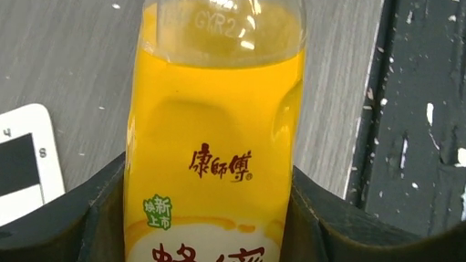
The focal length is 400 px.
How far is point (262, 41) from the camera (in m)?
0.086
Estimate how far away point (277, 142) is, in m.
0.090
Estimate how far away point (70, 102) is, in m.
0.280
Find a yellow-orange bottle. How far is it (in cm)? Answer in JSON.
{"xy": [220, 57], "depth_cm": 8.5}
